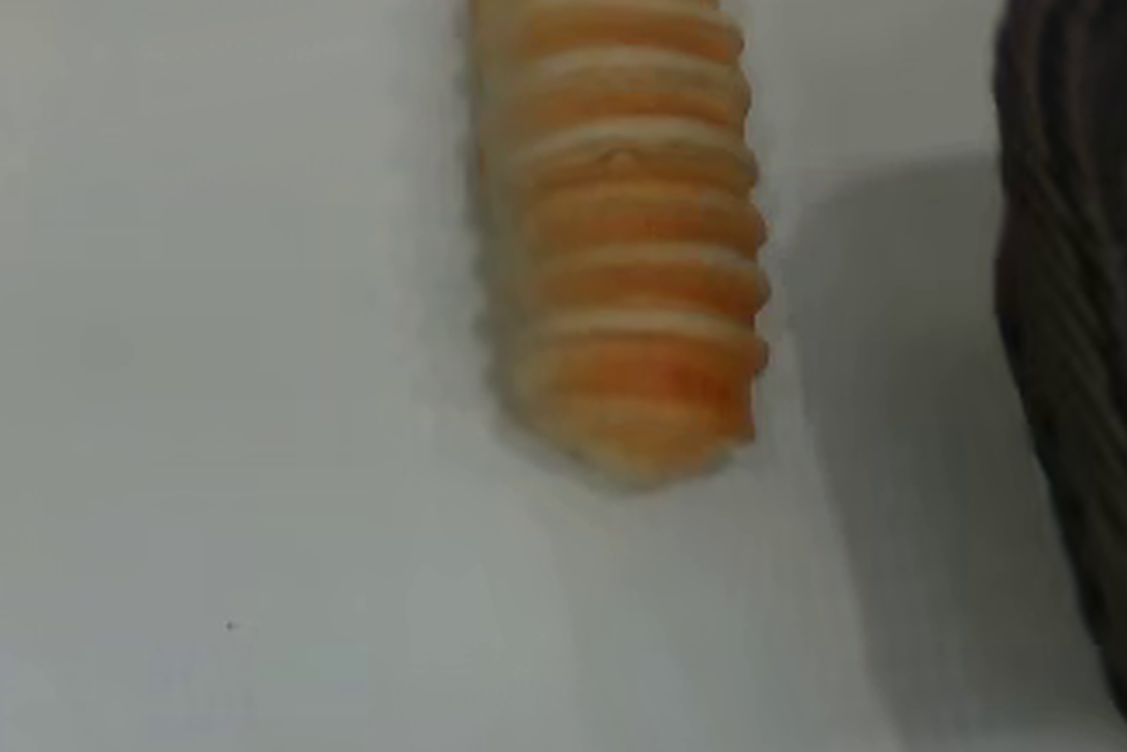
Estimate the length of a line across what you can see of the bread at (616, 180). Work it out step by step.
True size ≈ 6.5 cm
Edges: (475, 196), (756, 166)
Size in pixels = √((756 - 475)² + (196 - 166)²) = 283 px
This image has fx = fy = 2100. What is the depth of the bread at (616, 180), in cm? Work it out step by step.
Depth = focal length × true size / size in pixels = 2100 × 6.5 / 283 = 48.2 cm
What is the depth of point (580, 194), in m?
0.47
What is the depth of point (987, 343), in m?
0.52
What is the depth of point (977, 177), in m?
0.53
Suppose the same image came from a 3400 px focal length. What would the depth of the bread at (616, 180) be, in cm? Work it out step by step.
Depth = focal length × true size / size in pixels = 3400 × 6.5 / 283 = 78.1 cm
